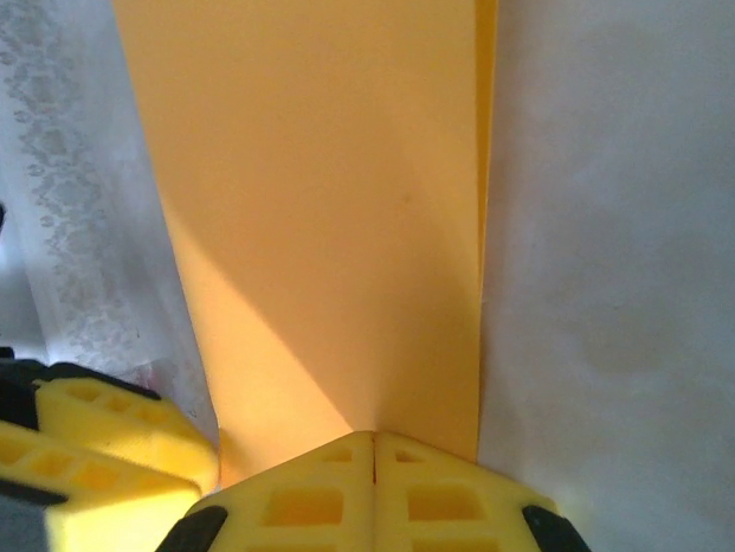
<question>What is the depth value of point (464, 224) in meters? Format: JSON</question>
<answer>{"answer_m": 0.065}</answer>
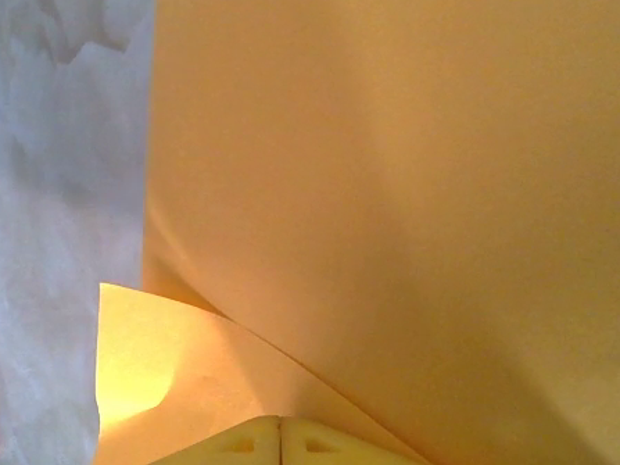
<question>What is the depth value of point (124, 332) in meters? Format: JSON</question>
<answer>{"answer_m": 0.116}</answer>
